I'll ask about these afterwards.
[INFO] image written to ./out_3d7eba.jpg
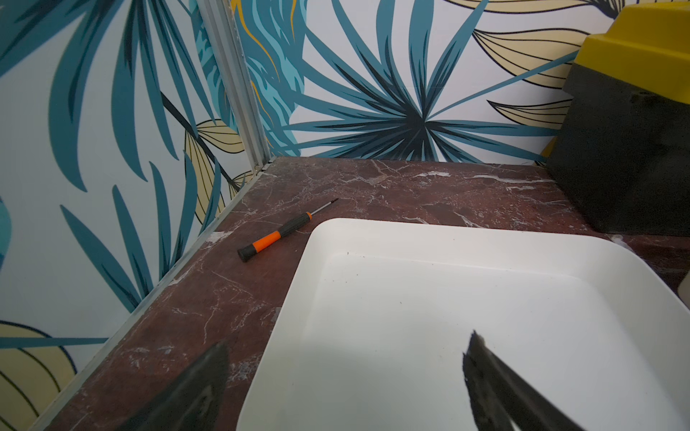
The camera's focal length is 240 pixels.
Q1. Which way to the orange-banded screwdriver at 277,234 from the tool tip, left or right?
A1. Left, I think.

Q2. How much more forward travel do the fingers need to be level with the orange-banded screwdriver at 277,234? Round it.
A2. About 18 cm along the axis.

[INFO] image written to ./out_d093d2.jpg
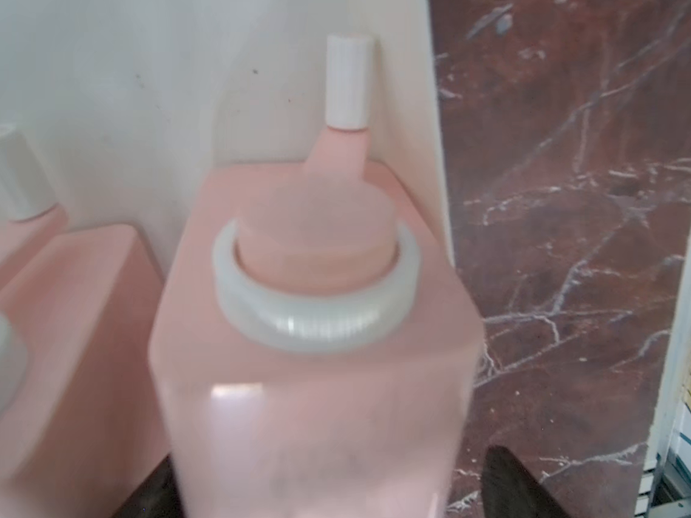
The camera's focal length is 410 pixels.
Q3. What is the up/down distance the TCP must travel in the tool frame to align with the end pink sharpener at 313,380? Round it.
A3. 4 cm up in the tool frame.

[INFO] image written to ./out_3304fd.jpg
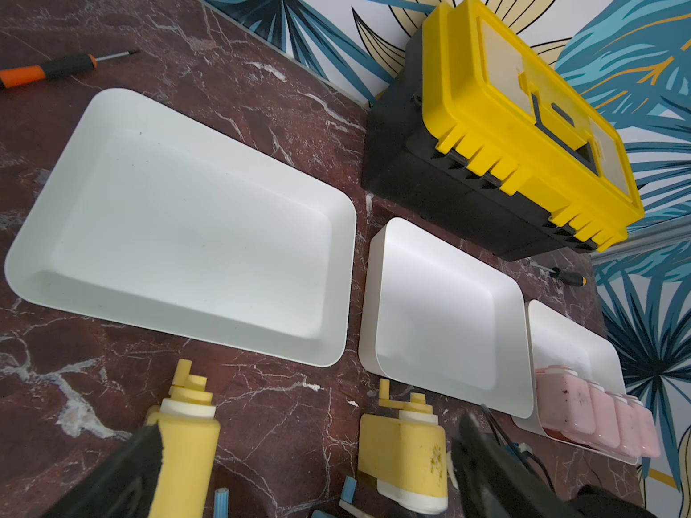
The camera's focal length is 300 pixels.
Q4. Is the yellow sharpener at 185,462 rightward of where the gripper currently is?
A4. no

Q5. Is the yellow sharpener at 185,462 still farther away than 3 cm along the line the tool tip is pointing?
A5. yes

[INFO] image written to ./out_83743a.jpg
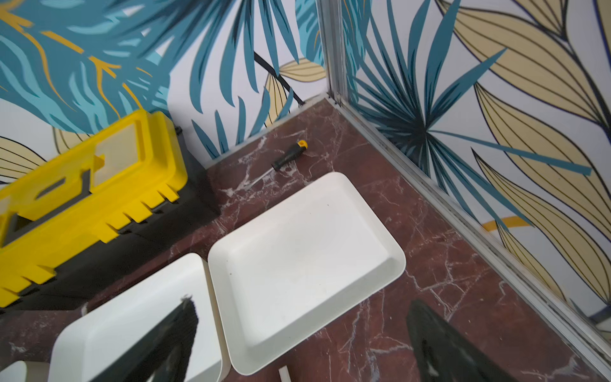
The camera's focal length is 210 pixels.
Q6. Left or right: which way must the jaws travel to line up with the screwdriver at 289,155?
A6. It's left for the screwdriver at 289,155.

